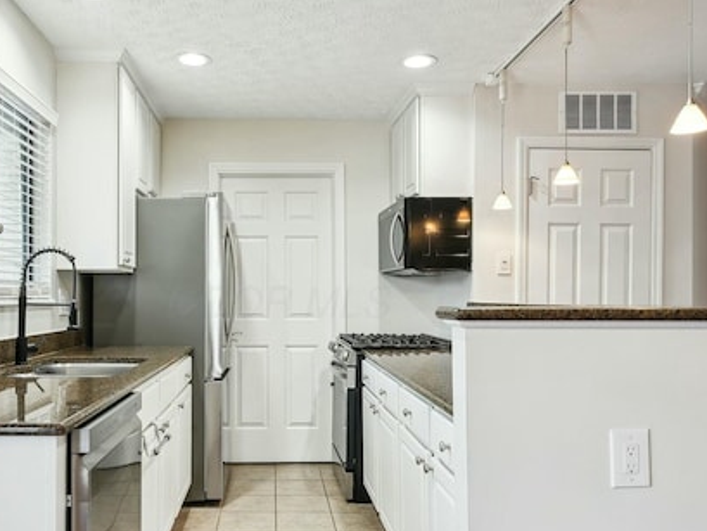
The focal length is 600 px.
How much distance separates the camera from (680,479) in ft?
5.02

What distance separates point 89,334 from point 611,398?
2.73 metres

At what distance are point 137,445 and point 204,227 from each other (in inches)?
68.0

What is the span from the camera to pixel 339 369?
12.0 ft

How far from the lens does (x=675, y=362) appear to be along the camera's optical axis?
60.8 inches

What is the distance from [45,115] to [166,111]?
131 centimetres

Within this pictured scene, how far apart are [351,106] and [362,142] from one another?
1.28ft

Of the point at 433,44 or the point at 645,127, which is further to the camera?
the point at 645,127

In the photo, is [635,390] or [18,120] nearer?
[635,390]

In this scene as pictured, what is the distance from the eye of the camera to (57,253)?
2.61 metres

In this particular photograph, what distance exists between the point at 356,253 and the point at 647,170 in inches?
72.3

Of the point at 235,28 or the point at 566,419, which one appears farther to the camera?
the point at 235,28

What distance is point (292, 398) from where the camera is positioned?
423cm

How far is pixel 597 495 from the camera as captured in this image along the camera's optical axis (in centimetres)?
151

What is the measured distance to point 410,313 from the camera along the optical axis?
4.26 meters

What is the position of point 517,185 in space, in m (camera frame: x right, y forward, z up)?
(0.96, 3.78, 0.47)

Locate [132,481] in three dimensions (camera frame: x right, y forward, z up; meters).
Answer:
(-0.67, 1.72, -0.65)

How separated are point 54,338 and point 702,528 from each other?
261 cm

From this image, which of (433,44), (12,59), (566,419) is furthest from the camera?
(433,44)

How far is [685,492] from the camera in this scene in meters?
1.53

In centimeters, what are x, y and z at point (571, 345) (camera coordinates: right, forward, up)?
(52, 151, -19)

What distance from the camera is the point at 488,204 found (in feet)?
12.3

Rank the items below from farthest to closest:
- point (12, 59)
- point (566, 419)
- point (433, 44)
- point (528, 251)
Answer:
point (528, 251) > point (433, 44) > point (12, 59) > point (566, 419)
